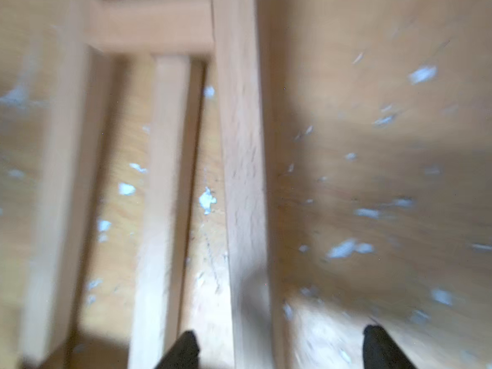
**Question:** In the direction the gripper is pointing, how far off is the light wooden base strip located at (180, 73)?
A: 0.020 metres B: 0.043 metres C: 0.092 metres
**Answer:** C

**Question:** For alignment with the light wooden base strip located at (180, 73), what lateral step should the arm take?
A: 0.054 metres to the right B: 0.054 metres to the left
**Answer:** B

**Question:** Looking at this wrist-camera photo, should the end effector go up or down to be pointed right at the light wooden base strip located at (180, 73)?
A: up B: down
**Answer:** A

